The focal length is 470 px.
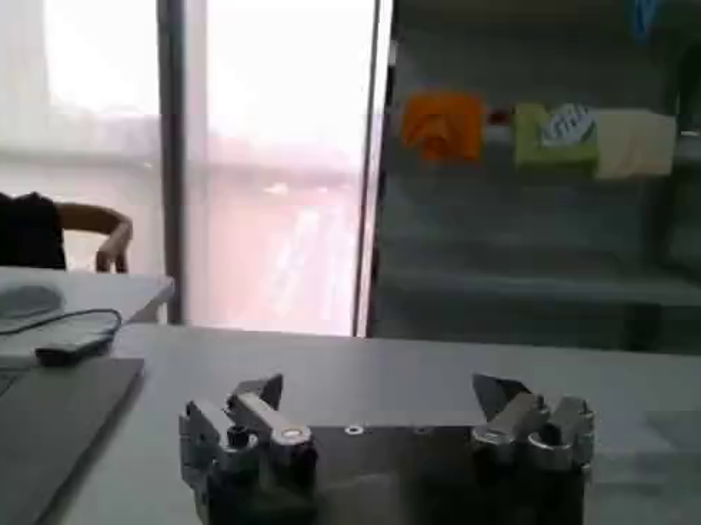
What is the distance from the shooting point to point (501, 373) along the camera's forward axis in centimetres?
54.2

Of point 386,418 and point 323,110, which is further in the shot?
point 323,110

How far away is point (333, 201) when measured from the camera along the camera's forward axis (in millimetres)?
1687

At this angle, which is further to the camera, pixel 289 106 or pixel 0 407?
pixel 289 106

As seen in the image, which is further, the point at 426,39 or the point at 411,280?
the point at 426,39

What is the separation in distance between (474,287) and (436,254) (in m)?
0.218

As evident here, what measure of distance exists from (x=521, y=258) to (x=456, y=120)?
496mm

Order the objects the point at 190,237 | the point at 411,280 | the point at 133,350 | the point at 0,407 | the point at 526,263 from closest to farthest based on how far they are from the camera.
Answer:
the point at 0,407, the point at 133,350, the point at 411,280, the point at 526,263, the point at 190,237

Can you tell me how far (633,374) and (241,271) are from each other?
1428 mm

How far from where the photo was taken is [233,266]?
1.769 meters

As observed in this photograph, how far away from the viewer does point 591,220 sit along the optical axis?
1.507 meters

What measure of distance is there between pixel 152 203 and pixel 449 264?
113.1 cm

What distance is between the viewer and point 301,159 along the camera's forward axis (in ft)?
5.450

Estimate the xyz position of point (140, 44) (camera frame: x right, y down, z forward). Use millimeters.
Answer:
(-720, -746, 1614)

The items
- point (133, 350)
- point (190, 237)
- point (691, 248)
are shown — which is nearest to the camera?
point (133, 350)

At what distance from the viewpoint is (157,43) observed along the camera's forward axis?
1.596 metres

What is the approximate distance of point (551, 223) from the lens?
151.0 centimetres

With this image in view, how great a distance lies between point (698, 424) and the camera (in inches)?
18.19

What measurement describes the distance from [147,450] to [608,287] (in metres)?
1.133

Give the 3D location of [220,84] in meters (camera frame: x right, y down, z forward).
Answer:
(-0.447, -0.612, 1.625)

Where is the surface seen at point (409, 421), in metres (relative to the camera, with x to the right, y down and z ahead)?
(0.055, 0.149, 0.437)

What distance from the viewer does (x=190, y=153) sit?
1685 mm

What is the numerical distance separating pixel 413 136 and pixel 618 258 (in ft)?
2.712
